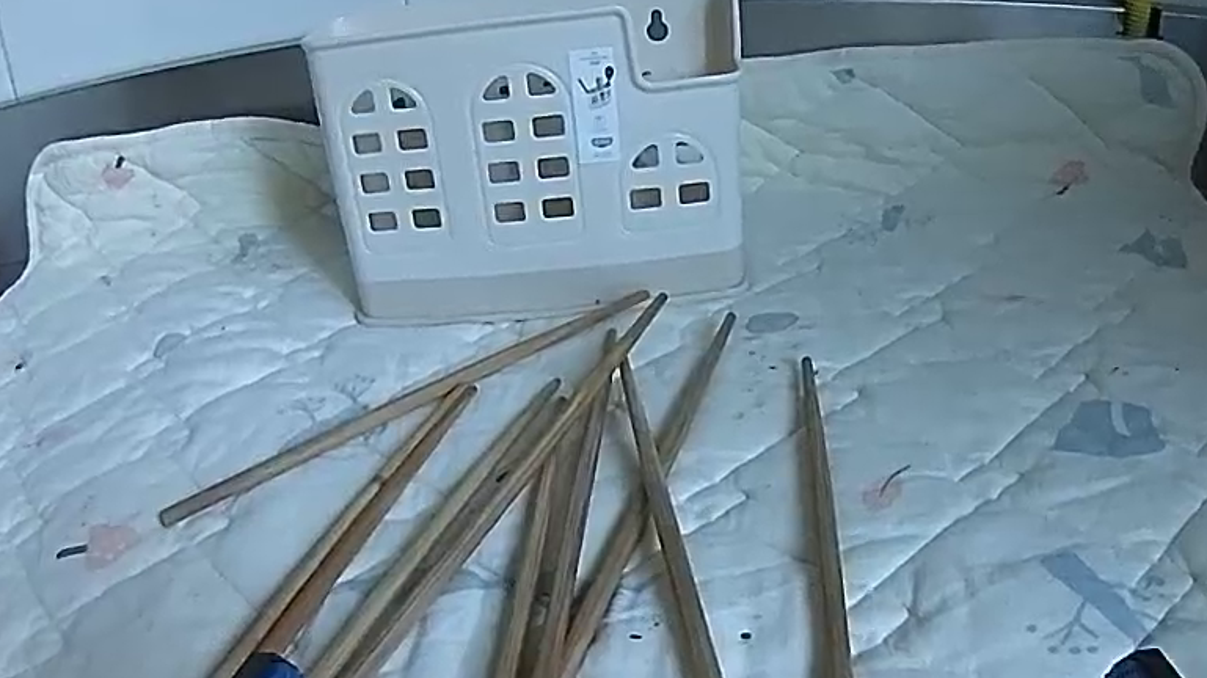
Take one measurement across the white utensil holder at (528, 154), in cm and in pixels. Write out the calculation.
True size ~ 18.6 cm
Edges: (332, 179), (738, 133)
Size in pixels = sqrt((738 - 332)**2 + (179 - 133)**2) = 409 px
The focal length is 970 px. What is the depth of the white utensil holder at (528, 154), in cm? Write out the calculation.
Depth = focal length * true size / size in pixels = 970 * 18.6 / 409 = 44.1 cm
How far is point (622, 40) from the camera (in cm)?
38.6
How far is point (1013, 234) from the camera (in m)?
0.500
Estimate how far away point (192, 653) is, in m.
0.274
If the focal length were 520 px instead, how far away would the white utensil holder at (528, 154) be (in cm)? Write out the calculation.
Depth = focal length * true size / size in pixels = 520 * 18.6 / 409 = 23.6 cm
